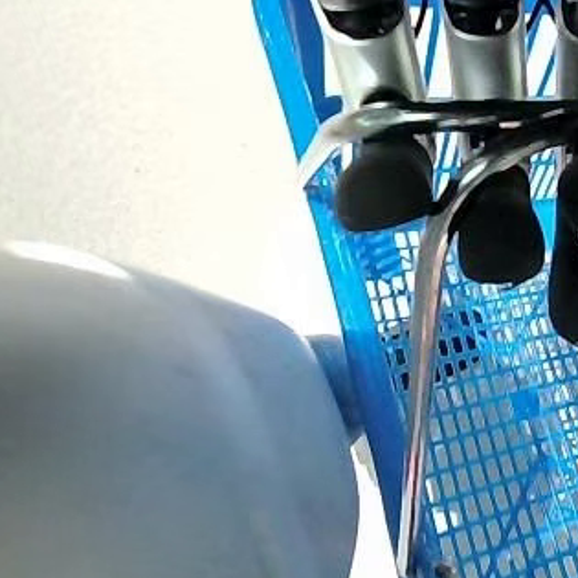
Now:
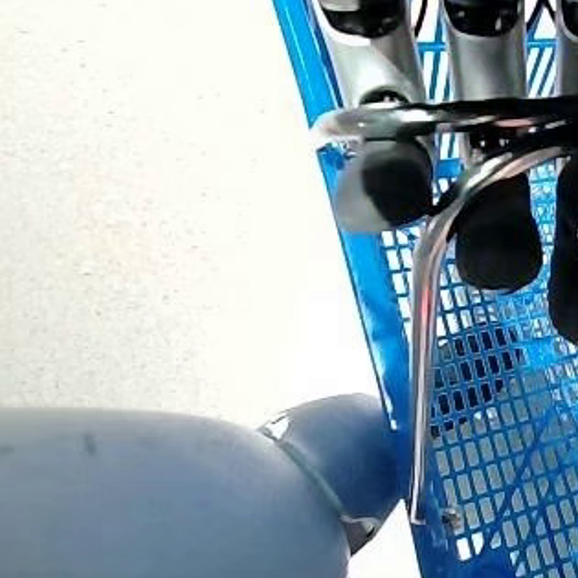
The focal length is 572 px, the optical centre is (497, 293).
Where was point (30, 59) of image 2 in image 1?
out of view
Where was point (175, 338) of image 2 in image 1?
[184, 247]
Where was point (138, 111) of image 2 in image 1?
[209, 31]
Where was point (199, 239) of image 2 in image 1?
[230, 164]
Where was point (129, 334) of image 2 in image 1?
[144, 232]
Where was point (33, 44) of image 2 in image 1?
out of view
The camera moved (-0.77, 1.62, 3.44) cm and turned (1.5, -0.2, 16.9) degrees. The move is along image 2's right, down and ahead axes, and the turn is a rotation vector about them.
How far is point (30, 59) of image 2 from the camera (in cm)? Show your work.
Match in image 1: out of view, so can't triangulate
Depth by eye ≈ 45.4 cm
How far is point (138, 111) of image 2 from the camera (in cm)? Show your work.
Match in image 1: (209, 31)
Lens distortion: small
Without the rotation = (209, 31) rotated by (-1.5, 0.2, -16.9) degrees = (153, 142)
Disparity in y = 142 - 111 = 31 px
Pixels from centre = 142 - 293 = -151 px
Depth = (focal length * move down - pixels from centre * move ahead) / disparity = (572 * 1.62 - (-151) * 3.44) / 31 = (926.64 - (-519.44)) / 31 = 1446.08 / 31 = 46.6 cm
